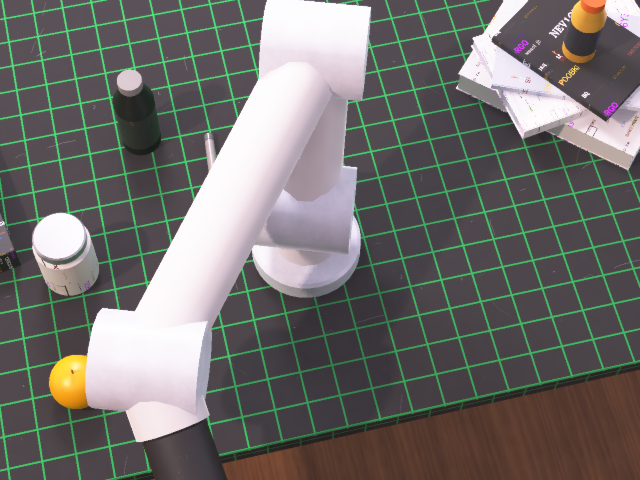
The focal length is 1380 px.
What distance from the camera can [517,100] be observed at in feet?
5.72

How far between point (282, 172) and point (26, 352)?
0.43 metres

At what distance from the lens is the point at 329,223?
155.7 centimetres

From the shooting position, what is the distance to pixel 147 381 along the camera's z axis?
4.451 feet

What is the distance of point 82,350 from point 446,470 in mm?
975

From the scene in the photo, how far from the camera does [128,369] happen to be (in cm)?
135.7

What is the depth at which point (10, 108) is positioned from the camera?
5.897ft

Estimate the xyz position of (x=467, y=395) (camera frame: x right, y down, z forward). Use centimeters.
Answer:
(17.4, 18.3, 162.4)

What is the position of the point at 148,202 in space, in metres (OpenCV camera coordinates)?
(-0.216, -0.047, 1.737)

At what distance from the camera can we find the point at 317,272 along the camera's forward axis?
1.66m

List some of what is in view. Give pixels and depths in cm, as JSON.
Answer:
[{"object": "jar", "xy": [65, 254], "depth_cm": 159.2}]

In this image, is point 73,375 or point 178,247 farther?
point 73,375

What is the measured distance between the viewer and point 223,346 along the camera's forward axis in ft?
5.41

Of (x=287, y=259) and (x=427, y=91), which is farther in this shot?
(x=427, y=91)

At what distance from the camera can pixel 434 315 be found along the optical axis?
5.478ft

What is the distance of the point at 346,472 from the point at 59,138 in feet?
3.05

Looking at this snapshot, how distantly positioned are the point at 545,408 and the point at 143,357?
1.28m

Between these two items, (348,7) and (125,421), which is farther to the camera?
(125,421)
